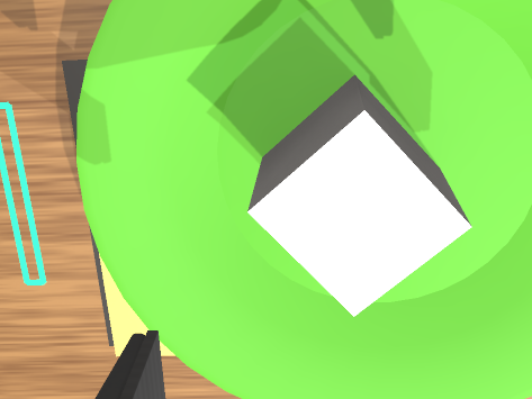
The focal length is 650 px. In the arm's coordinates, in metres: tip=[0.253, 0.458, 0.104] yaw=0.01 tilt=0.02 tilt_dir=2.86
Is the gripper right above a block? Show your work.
Block: at (355, 198)
Spot straight below the gripper: (372, 263)
Offset right in the image ≈ -0.004 m
Offset up in the image ≈ 0.018 m
Image right, in the arm's axes = (cos(yaw), sin(yaw)) = (cos(0.01), sin(0.01)) = (1.000, 0.010)
Image up, in the arm's axes = (-sin(yaw), cos(yaw)) = (-0.010, 1.000)
Move = offset right * image right + offset up * image up = -0.004 * (1.000, 0.010) + 0.018 * (-0.010, 1.000) = (-0.004, 0.018) m
Target = tip + move = (0.253, 0.458) + (-0.004, 0.018) = (0.249, 0.476) m
Distance to move = sqrt((-0.004)^2 + 0.018^2) = 0.018 m
Lined up (within 0.02 m)? 0.018 < 0.02, so yes
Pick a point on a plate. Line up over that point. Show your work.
Plate: at (478, 74)
Spot straight below the gripper: (372, 263)
Offset right in the image ≈ 0.033 m
Offset up in the image ≈ 0.039 m
Image right, in the arm's axes = (cos(yaw), sin(yaw)) = (cos(0.01), sin(0.01)) = (1.000, 0.010)
Image up, in the arm's axes = (-sin(yaw), cos(yaw)) = (-0.010, 1.000)
Move = offset right * image right + offset up * image up = 0.033 * (1.000, 0.010) + 0.039 * (-0.010, 1.000) = (0.033, 0.039) m
Target = tip + move = (0.253, 0.458) + (0.033, 0.039) = (0.286, 0.497) m
Distance to move = sqrt(0.033^2 + 0.039^2) = 0.051 m
Lined up already (within 0.02 m)? 0.051 >= 0.02, so no
